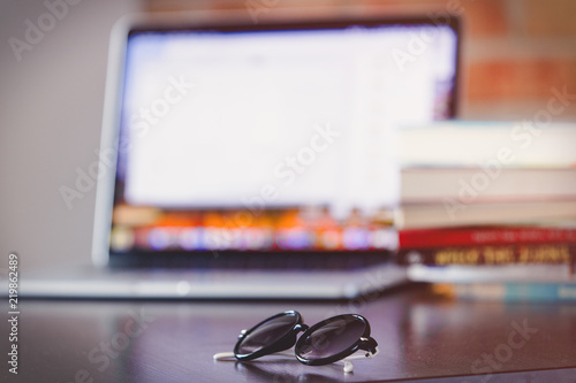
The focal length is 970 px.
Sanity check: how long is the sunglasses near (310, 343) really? 140 millimeters.
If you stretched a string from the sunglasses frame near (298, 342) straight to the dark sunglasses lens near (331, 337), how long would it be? 30 millimeters.
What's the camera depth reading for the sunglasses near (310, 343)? 848 millimeters.
